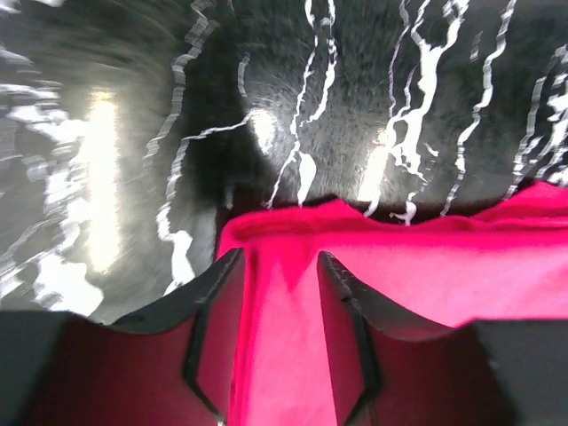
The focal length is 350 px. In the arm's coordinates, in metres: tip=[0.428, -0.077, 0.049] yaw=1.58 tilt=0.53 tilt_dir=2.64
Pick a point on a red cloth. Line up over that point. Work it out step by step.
Red cloth: pixel (495, 264)
Going straight down, the gripper lands at: (272, 244)
Gap right in the picture ≈ 0.134 m
Gap up in the picture ≈ -0.026 m
Picture right, in the arm's axes = (cos(yaw), sin(yaw)) = (cos(1.58), sin(1.58)) = (-0.009, 1.000)
Picture up, in the arm's axes = (-sin(yaw), cos(yaw)) = (-1.000, -0.009)
Move = gap right · picture right + gap up · picture up = 0.134 · (-0.009, 1.000) + (-0.026) · (-1.000, -0.009) = (0.025, 0.134) m
Target = tip + move = (0.428, -0.077) + (0.025, 0.134) = (0.453, 0.057) m
Length of the move = √(0.025² + 0.134²) = 0.136 m
Already lined up (within 0.02 m)? 0.136 ≥ 0.02, so no
